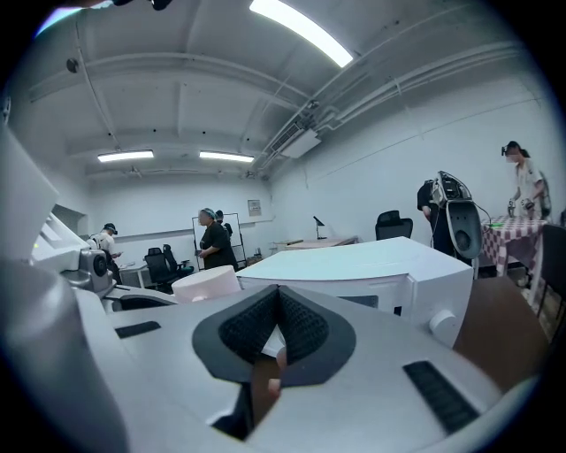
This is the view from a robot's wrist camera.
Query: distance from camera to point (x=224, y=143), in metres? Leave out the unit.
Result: 2.953
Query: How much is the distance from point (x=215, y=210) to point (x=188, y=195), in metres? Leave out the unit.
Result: 0.881
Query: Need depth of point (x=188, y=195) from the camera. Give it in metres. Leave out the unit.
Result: 3.363
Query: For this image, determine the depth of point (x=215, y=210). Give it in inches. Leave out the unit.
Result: 146.3
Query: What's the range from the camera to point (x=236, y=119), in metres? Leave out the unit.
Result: 2.330
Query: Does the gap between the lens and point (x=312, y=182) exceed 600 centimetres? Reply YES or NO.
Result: NO
